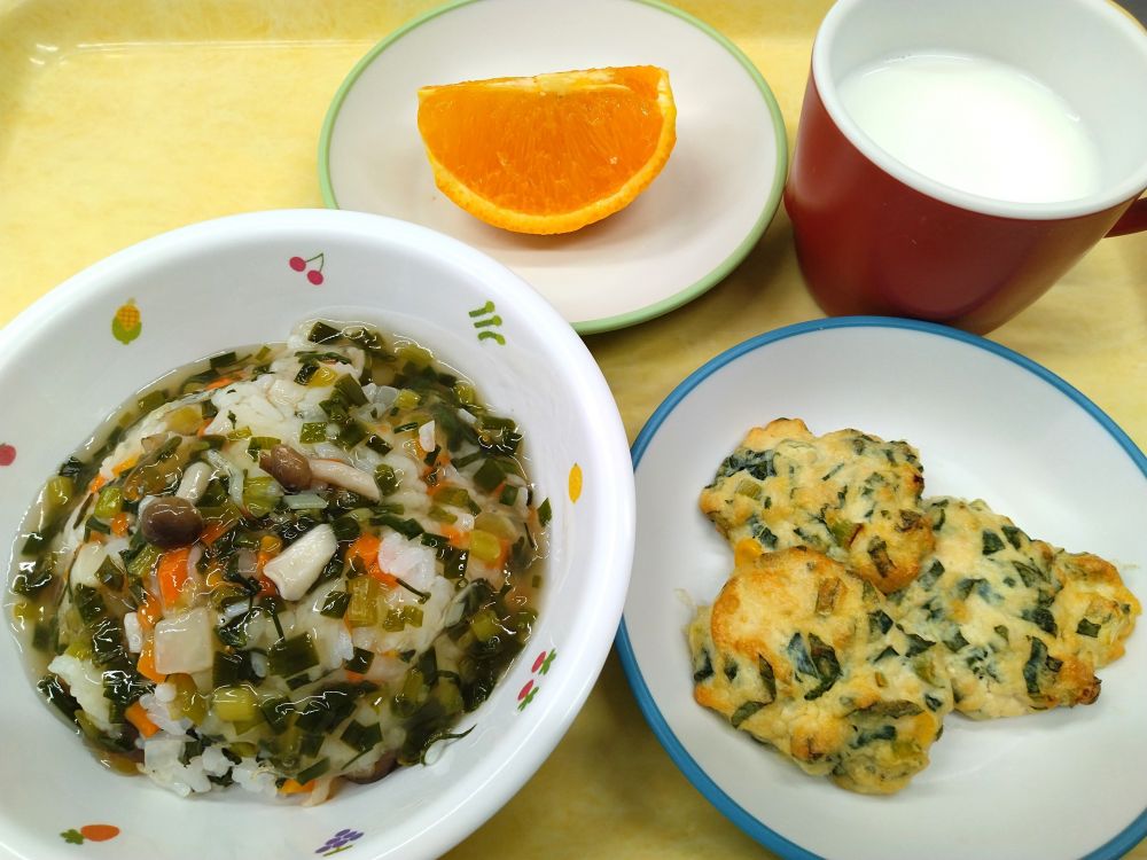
The object referred to as the white milk is roughly 6.8 centimeters long.
The physical length of the orange wedge comes to roughly 6.9 centimeters.
Measured end to end, the browned nugget crust seen at x=819, y=670 is approximately 5.6 centimeters.
Out of the browned nugget crust seen at x=819, y=670 and the white milk, the one further from the camera is the white milk.
